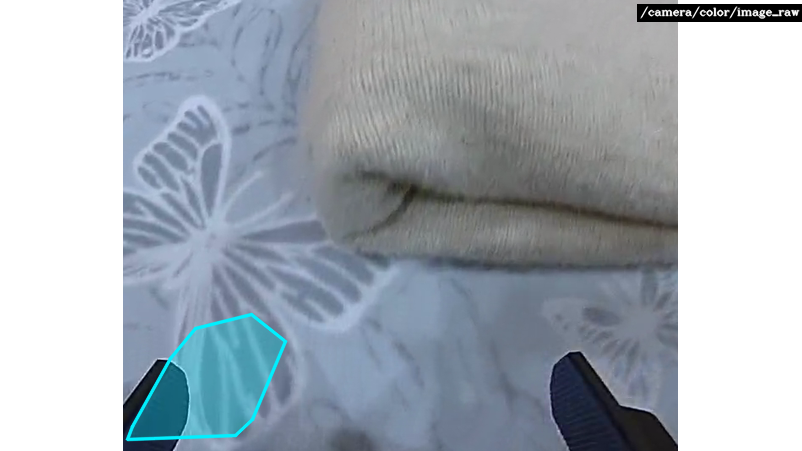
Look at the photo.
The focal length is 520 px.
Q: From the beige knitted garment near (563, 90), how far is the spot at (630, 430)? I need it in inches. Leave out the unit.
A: 4.0
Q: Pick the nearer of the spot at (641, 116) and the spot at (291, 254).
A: spot at (641, 116)
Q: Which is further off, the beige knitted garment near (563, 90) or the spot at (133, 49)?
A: spot at (133, 49)
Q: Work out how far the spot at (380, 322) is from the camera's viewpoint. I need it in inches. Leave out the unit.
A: 7.2
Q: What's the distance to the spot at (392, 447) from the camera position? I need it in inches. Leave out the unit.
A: 6.3
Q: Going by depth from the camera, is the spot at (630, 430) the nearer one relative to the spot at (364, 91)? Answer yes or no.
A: yes
